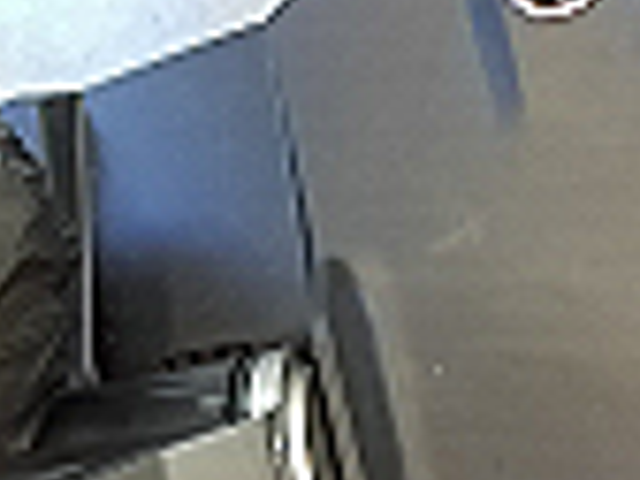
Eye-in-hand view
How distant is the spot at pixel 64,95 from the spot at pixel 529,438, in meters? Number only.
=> 0.433
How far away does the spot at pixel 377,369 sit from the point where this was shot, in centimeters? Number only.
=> 39.4
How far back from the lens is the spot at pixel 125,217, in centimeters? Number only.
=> 51.2
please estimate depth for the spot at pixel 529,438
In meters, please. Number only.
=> 0.374
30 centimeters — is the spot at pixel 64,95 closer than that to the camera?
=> No
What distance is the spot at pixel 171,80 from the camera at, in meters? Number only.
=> 0.530
